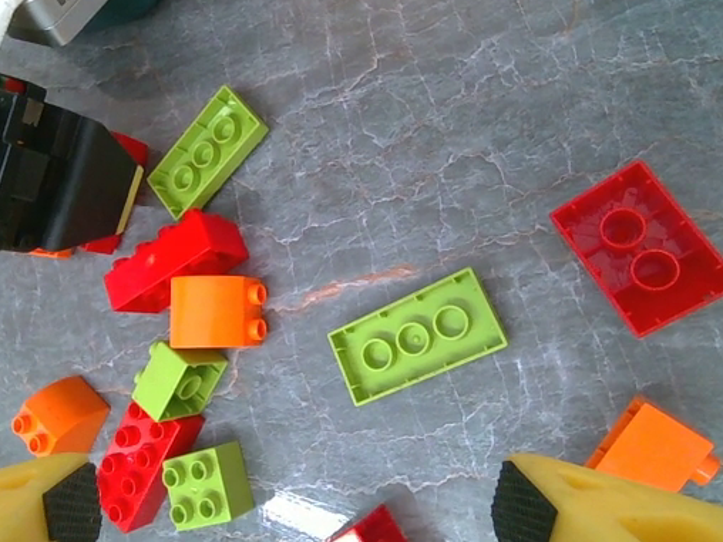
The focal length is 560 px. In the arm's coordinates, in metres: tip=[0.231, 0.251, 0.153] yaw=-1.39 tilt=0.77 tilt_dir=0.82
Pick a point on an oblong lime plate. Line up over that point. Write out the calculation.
Oblong lime plate: at (417, 335)
Going straight down, the gripper lands at: (476, 404)
Gap right in the image ≈ -0.020 m
Gap up in the image ≈ 0.026 m
Image right, in the arm's axes = (cos(yaw), sin(yaw)) = (cos(-1.39), sin(-1.39)) = (0.180, -0.984)
Image up, in the arm's axes = (-sin(yaw), cos(yaw)) = (0.984, 0.180)
Move = gap right * image right + gap up * image up = -0.020 * (0.180, -0.984) + 0.026 * (0.984, 0.180) = (0.022, 0.024) m
New position = tip + move = (0.231, 0.251) + (0.022, 0.024) = (0.253, 0.275) m
Length of the move = sqrt(0.022^2 + 0.024^2) = 0.033 m
Lined up before the move (within 0.02 m)? 0.033 >= 0.02, so no
